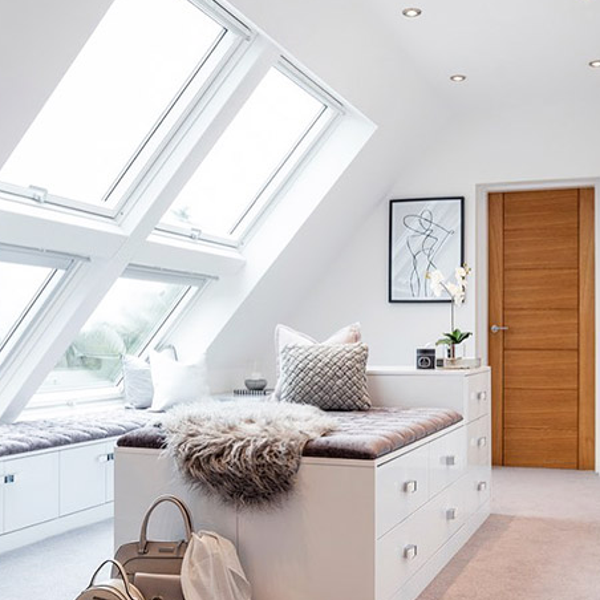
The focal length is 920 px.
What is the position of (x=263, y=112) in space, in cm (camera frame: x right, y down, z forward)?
(-19, -100, 489)

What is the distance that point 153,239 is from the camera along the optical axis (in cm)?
470

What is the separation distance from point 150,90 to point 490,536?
2.47m

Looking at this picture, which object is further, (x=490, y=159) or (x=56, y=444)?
(x=490, y=159)

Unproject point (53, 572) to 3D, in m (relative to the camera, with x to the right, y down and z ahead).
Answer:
(-0.92, 1.02, 3.41)

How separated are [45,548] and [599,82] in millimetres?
4187

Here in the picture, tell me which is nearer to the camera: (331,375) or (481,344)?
(331,375)

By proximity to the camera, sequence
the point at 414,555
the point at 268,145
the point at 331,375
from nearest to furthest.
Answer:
1. the point at 414,555
2. the point at 331,375
3. the point at 268,145

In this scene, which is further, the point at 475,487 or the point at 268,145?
the point at 268,145

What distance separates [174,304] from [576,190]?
280 cm

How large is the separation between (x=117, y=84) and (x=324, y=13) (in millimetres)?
985

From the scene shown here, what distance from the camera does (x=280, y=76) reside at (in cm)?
471

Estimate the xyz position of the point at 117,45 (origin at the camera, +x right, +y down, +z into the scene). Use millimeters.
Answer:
(-741, -1032, 3726)

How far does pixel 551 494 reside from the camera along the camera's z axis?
5.21 metres

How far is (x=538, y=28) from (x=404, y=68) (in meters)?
0.77

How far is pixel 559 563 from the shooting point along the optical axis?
3650mm

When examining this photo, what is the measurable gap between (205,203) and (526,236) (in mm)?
2415

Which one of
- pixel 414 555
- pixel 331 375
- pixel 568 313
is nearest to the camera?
pixel 414 555

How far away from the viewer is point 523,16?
4548mm

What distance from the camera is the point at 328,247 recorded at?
249 inches

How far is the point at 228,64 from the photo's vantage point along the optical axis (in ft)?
13.5

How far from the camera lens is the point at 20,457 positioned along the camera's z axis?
3.81m

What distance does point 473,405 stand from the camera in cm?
431
